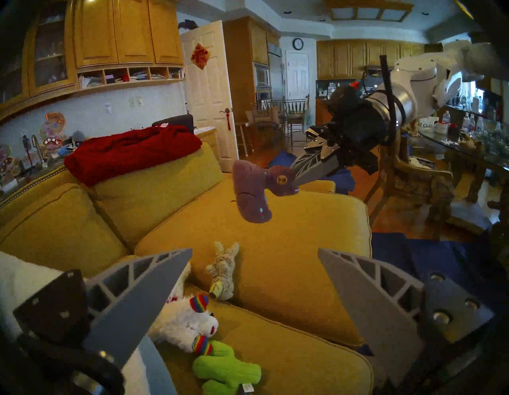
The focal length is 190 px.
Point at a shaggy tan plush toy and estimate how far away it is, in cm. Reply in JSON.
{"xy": [221, 269], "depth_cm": 43.2}
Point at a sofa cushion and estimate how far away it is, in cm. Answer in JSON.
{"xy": [299, 364], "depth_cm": 28.7}
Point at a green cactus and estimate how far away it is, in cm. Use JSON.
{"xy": [225, 372], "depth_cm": 25.0}
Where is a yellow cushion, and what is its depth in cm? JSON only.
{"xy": [281, 281], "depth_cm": 43.6}
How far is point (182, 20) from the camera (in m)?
2.279
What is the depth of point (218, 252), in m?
0.489
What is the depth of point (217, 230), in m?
0.614
